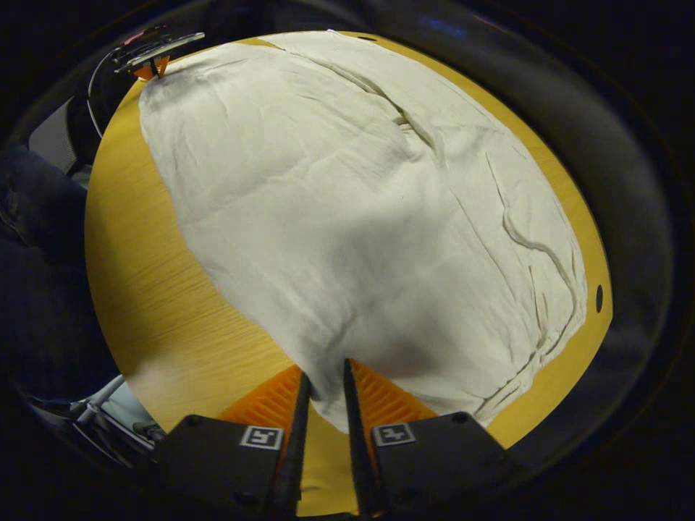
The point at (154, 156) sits 147 mm from the camera.
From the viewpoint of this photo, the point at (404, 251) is 166 mm away.
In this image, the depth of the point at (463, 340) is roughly 161 mm.
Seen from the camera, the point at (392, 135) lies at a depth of 179 mm.
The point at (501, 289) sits 175 mm from the camera.
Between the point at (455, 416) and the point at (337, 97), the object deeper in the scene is the point at (337, 97).
